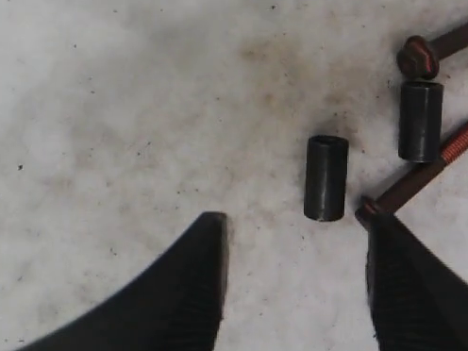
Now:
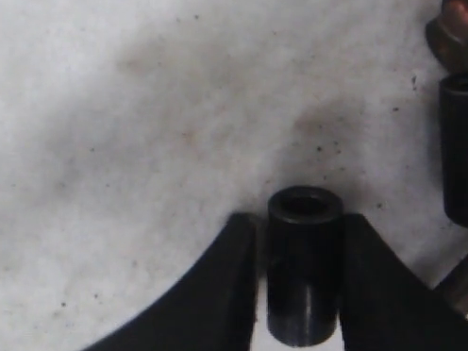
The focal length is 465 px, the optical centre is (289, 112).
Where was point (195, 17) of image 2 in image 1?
[283, 34]
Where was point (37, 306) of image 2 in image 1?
[163, 191]
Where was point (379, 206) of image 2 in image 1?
[363, 151]
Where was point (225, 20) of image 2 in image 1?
[297, 37]
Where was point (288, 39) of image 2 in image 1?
[327, 51]
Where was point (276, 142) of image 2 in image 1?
[313, 108]
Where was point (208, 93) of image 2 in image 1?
[282, 75]
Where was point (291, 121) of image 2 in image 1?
[322, 96]
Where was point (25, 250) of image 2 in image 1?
[165, 154]
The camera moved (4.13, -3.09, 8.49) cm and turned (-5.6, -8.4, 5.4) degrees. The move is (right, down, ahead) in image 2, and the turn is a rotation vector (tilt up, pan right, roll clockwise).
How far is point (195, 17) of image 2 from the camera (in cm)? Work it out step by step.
Same point in image 1: (283, 34)
Lens distortion: small
With the camera's turn undone = (283, 34) rotated by (5.6, 8.4, -5.4) degrees = (342, -17)
Parallax in x = 342 - 195 = 147 px
Pixels from centre = 342 - 289 = 53 px
Depth = (focal length × move right - pixels from centre × move ahead) / parallax = (465 × 4.13 - 53 × 8.49) / 147 = (1920.45 - 449.97) / 147 = 1470.48 / 147 = 10.0 cm
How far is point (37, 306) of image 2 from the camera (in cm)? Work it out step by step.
Same point in image 1: (163, 191)
Lens distortion: small
With the camera's turn undone = (163, 191) rotated by (5.6, 8.4, -5.4) degrees = (240, 151)
Parallax in x = 240 - 37 = 203 px
Pixels from centre = 240 - 289 = -49 px
Depth = (focal length × move right - pixels from centre × move ahead) / parallax = (465 × 4.13 - (-49) × 8.49) / 203 = (1920.45 - (-416.01)) / 203 = 2336.46 / 203 = 11.5 cm
